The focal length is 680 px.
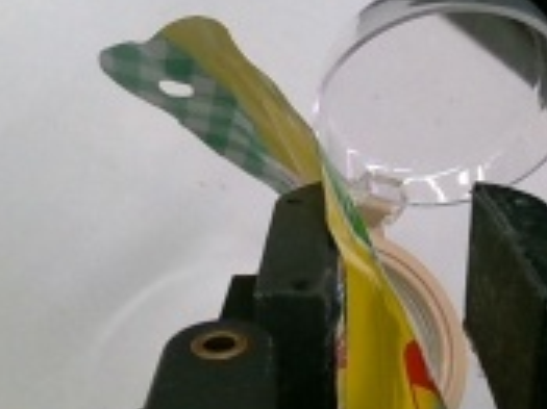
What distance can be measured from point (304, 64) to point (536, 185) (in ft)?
0.529

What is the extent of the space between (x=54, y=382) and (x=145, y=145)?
120 millimetres

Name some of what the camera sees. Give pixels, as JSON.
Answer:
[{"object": "clear round lid", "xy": [448, 92]}]

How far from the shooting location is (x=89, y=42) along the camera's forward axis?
353 millimetres

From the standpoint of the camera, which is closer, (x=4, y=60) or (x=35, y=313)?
(x=35, y=313)

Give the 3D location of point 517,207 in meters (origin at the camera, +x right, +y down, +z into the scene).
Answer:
(0.036, 0.000, 0.098)

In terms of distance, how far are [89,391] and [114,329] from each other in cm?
2.7

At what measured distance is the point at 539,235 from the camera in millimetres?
88

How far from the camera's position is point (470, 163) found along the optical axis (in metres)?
0.223

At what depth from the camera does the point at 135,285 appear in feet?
0.990

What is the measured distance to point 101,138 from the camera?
0.329 m

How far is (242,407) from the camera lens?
65 mm

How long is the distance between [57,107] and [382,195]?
17.4 cm

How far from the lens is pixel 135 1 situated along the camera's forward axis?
37.4cm

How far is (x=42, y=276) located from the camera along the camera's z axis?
291 mm

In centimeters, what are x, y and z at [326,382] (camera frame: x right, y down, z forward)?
(0.6, 2.1, 8.0)

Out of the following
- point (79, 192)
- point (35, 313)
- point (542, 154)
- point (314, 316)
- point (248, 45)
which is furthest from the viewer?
point (248, 45)

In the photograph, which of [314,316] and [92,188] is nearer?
[314,316]
